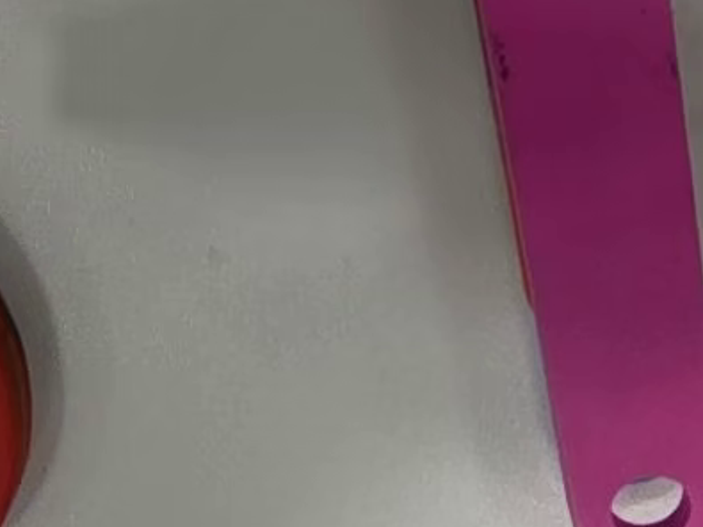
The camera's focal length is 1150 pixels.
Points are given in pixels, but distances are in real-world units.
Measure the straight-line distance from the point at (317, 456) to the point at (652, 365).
4.6 centimeters
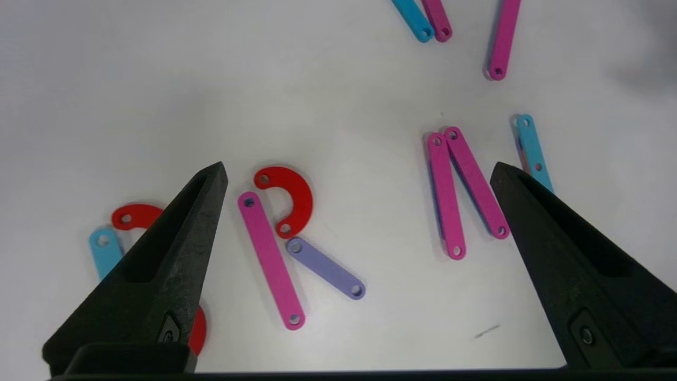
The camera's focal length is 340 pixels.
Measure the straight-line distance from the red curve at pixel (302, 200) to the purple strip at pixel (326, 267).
6.6 centimeters
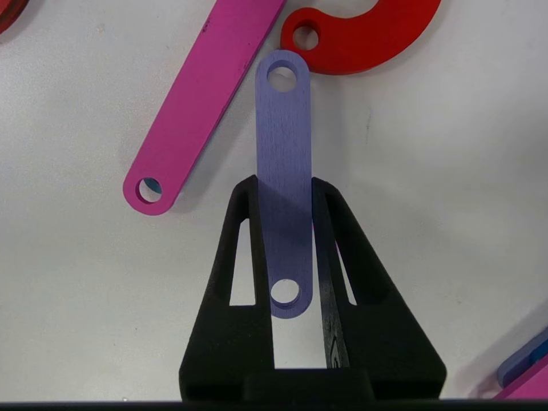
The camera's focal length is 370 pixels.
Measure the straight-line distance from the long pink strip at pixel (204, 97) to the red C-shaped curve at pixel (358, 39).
5.8 centimeters
